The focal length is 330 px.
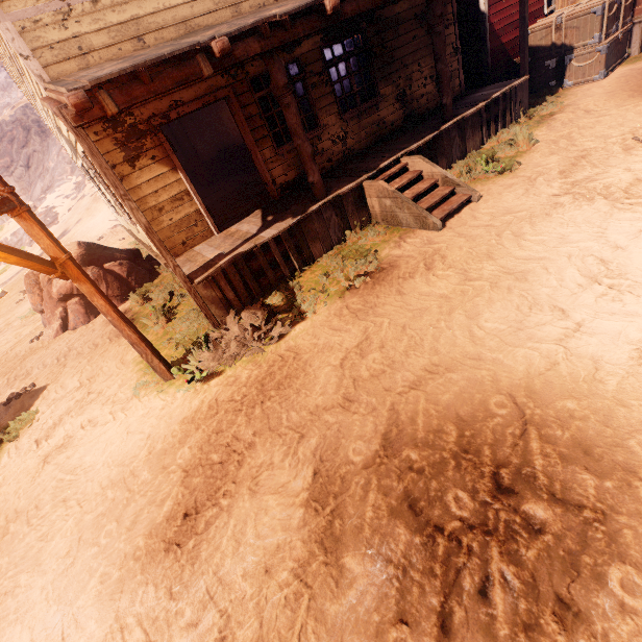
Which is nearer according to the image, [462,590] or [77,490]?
[462,590]

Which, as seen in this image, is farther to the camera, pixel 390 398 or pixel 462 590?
pixel 390 398

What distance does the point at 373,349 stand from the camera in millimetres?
4258

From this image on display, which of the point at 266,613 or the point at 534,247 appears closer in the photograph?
the point at 266,613

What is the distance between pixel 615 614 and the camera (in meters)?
1.83

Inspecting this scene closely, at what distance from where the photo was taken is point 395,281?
17.3 ft

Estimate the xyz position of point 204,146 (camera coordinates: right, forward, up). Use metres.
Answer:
(-4.77, 13.94, 7.18)

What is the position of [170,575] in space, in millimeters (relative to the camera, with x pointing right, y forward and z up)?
(-1328, 2942, -2257)

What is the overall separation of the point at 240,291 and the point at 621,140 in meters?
7.70

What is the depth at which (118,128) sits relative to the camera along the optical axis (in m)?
5.99

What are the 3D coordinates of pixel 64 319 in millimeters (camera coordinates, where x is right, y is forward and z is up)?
(-7106, 9365, 32)

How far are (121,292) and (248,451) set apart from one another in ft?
25.2

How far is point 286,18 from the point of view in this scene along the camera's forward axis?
4.97 m

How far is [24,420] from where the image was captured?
6.02 metres

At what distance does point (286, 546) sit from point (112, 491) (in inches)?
98.8

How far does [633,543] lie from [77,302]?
1132 cm

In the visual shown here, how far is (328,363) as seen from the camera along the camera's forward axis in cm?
437

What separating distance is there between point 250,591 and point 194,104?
753 cm

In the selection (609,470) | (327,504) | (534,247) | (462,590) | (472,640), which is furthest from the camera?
(534,247)

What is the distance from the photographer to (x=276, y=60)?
5394 millimetres

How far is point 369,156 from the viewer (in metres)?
7.97

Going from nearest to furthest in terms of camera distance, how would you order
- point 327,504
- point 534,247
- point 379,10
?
point 327,504 < point 534,247 < point 379,10

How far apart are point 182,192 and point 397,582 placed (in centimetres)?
719
